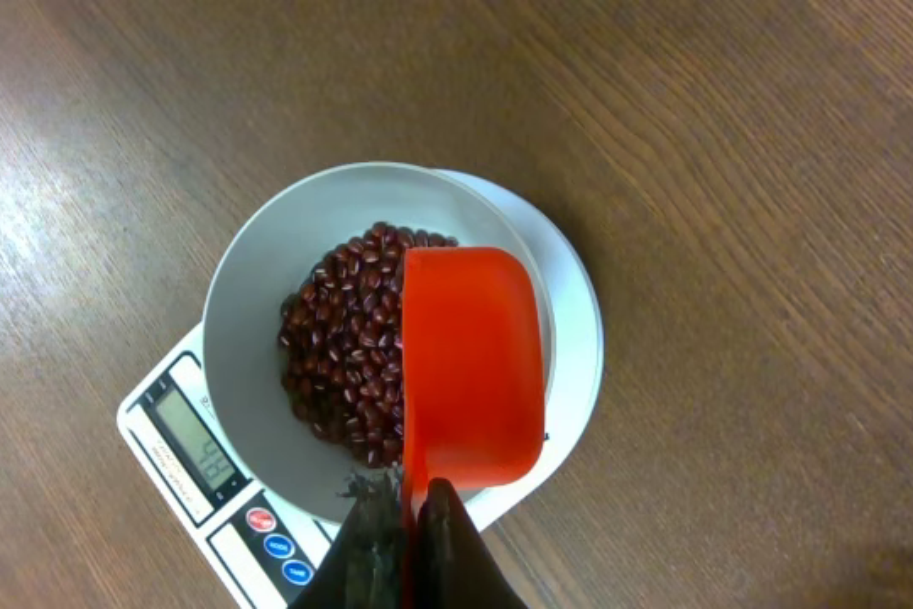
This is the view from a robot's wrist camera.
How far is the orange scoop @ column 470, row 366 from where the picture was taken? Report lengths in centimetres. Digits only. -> 10.8
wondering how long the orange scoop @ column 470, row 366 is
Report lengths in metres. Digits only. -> 0.051
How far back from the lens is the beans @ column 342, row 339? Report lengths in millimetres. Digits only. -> 219
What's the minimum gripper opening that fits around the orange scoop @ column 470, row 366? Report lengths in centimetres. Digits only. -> 2.9
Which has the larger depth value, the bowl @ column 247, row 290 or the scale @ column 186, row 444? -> scale
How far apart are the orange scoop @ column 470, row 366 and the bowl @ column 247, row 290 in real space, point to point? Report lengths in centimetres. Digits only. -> 12.4
